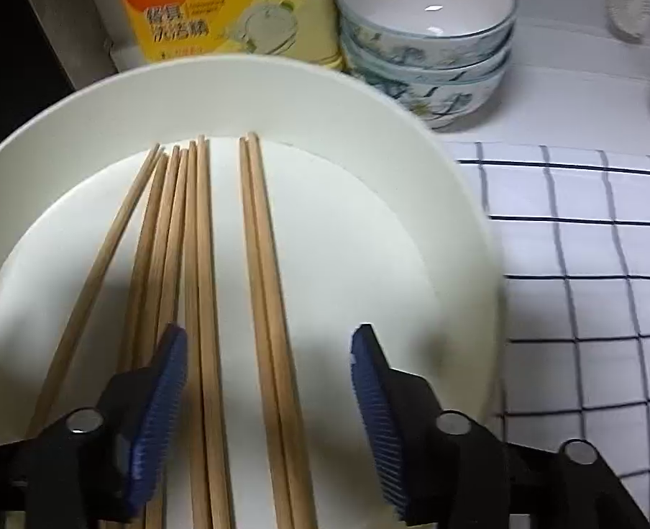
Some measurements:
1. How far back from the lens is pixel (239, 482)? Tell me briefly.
I'd say 17.1 centimeters.
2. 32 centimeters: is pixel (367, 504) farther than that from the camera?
No.
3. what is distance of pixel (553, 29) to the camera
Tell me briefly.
It's roughly 31.5 centimeters from the lens.
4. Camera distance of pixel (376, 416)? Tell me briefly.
Around 9.8 centimeters.
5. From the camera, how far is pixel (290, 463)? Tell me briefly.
17.3 centimeters.
